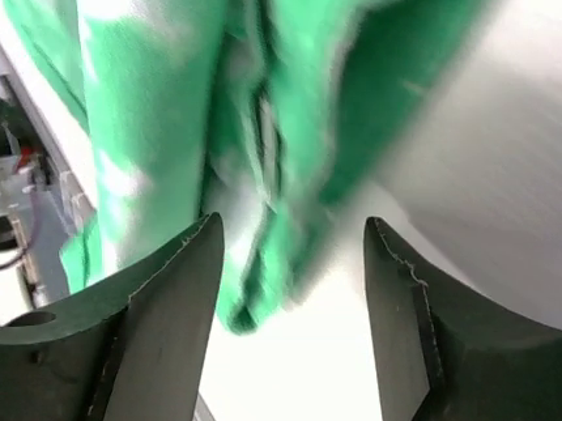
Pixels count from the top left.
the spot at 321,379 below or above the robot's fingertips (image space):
below
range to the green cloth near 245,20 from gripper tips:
2.4 inches
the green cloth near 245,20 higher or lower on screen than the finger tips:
higher
